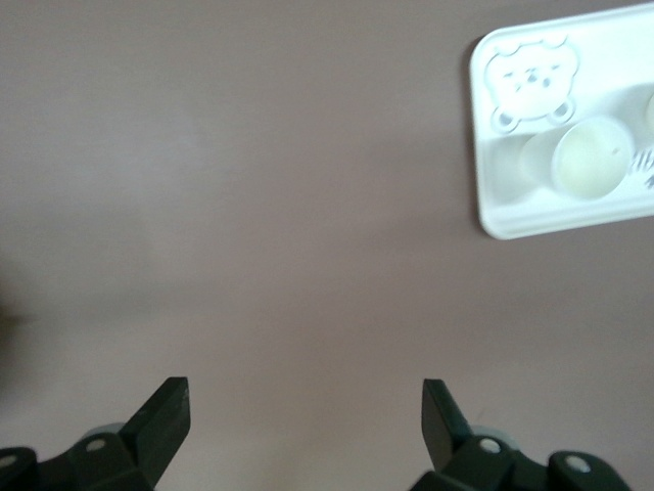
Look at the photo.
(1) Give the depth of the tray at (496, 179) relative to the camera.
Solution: 44.7 cm.
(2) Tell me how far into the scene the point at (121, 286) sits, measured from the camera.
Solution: 46.2 cm.
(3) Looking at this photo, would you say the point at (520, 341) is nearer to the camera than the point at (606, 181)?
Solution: No.
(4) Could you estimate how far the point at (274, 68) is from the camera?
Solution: 41.1 cm.
